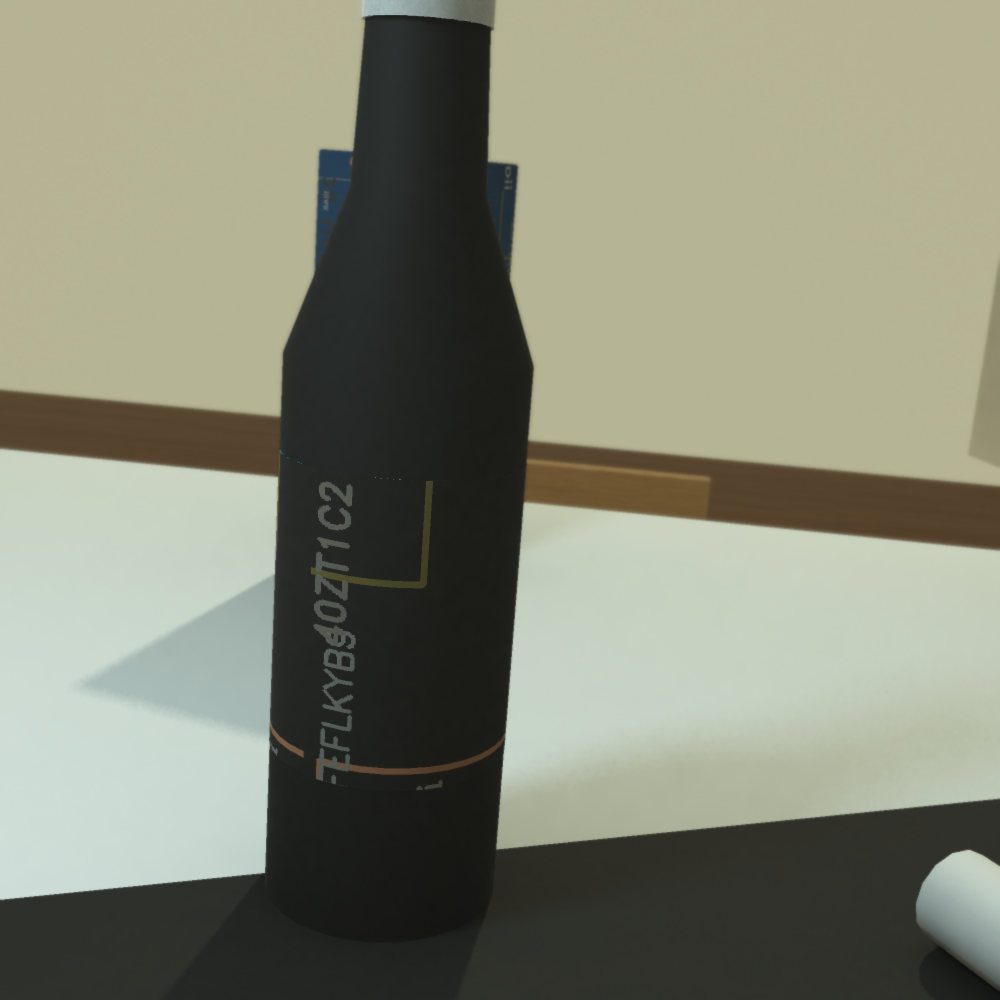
### Tell me: the spot at pixel column 496, row 166 or the bottle seen at column 400, row 509, which is nearer the camera?
The bottle seen at column 400, row 509

### In three-dimensional space, how far apart are the bottle seen at column 400, row 509 and the spot at pixel column 383, row 781?
7 cm

### If I'm looking through this camera, how far away is the spot at pixel column 374, row 933?
32 cm

### From the viewpoint of this shot, is the spot at pixel column 83, row 634 under 110 cm away? Reply YES or NO.
YES

### depth from camera for the spot at pixel column 383, row 781
31 cm

